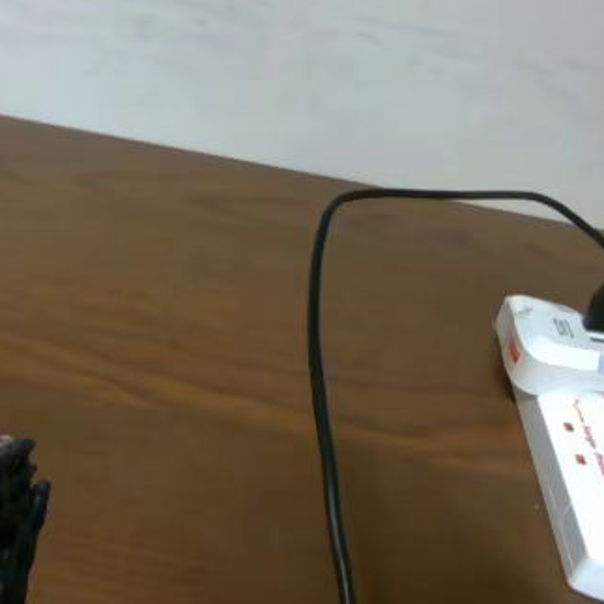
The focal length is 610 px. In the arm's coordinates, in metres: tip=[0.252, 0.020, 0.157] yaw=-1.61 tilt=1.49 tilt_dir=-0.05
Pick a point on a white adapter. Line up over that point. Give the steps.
White adapter: pixel (560, 337)
Spot straight below the gripper: below the picture
Offset right in the picture: about 0.151 m
Offset up in the picture: about 0.212 m
Picture right, in the arm's axes = (cos(yaw), sin(yaw)) = (cos(-1.61), sin(-1.61)) = (-0.039, -0.999)
Picture up, in the arm's axes = (-sin(yaw), cos(yaw)) = (0.999, -0.039)
Move = offset right * picture right + offset up * picture up = 0.151 * (-0.039, -0.999) + 0.212 * (0.999, -0.039) = (0.206, -0.159) m
Goal = tip + move = (0.252, 0.020) + (0.206, -0.159) = (0.458, -0.139) m
Length of the move = sqrt(0.206^2 + (-0.159)^2) = 0.260 m
Lined up already (within 0.02 m)? 0.260 >= 0.02, so no
